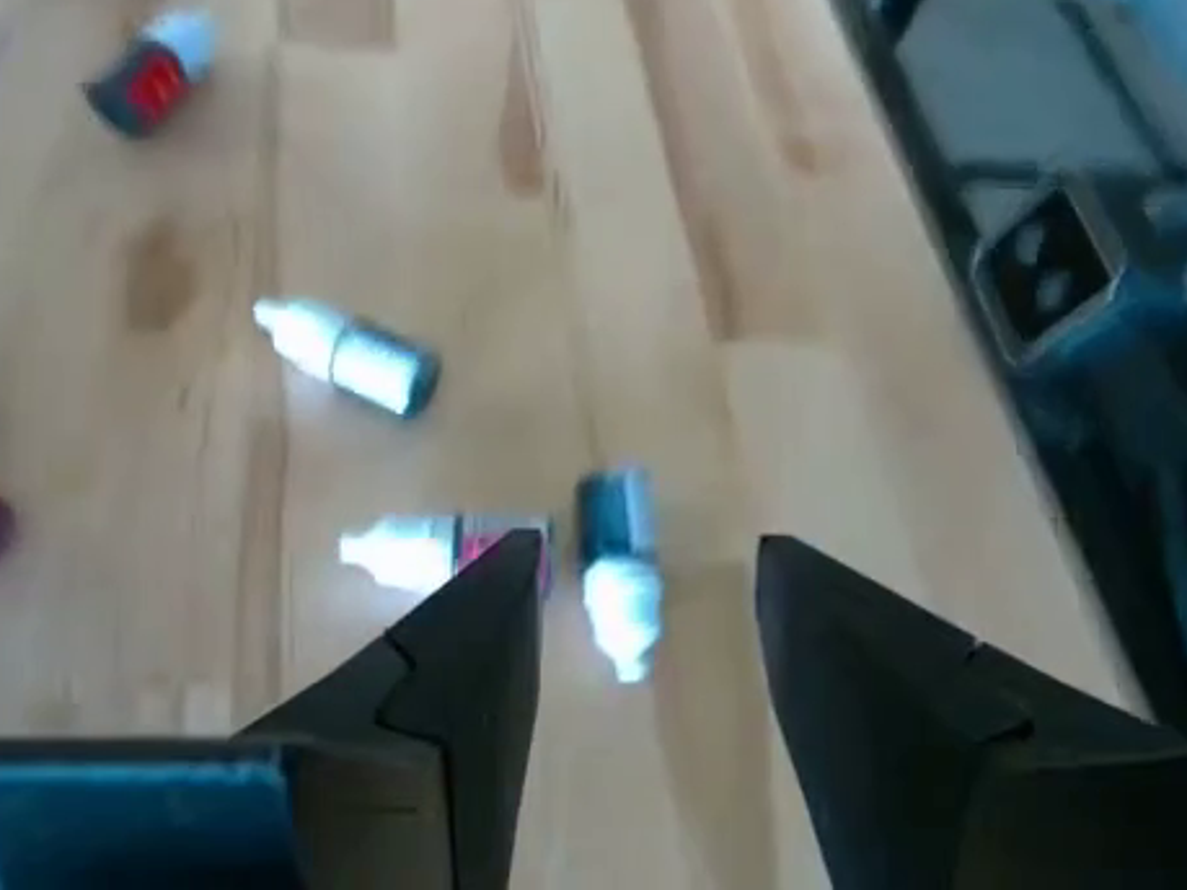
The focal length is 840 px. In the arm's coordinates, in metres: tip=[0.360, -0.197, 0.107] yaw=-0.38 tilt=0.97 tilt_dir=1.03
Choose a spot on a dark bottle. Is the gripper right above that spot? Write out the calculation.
Dark bottle: pixel (614, 560)
Where the gripper would land: (538, 758)
Gap right in the picture ≈ 0.013 m
Gap up in the picture ≈ 0.040 m
Picture right, in the arm's axes = (cos(yaw), sin(yaw)) = (cos(-0.38), sin(-0.38)) = (0.929, -0.371)
Picture up, in the arm's axes = (-sin(yaw), cos(yaw)) = (0.371, 0.929)
Move = gap right · picture right + gap up · picture up = 0.013 · (0.929, -0.371) + 0.040 · (0.371, 0.929) = (0.027, 0.032) m
Target = tip + move = (0.360, -0.197) + (0.027, 0.032) = (0.387, -0.165) m
Distance to move = √(0.027² + 0.032²) = 0.042 m
Lined up (within 0.02 m)? 0.042 ≥ 0.02, so no
